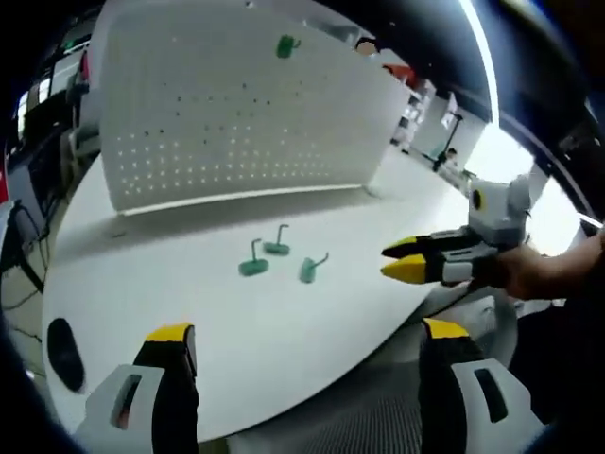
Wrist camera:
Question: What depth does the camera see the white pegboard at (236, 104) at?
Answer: 270 mm

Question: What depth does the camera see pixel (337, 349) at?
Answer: 232 mm

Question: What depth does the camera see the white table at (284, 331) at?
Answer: 234 mm

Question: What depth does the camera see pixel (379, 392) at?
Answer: 191 mm

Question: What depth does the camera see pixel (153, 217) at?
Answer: 298 mm

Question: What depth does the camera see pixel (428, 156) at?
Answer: 1873 mm

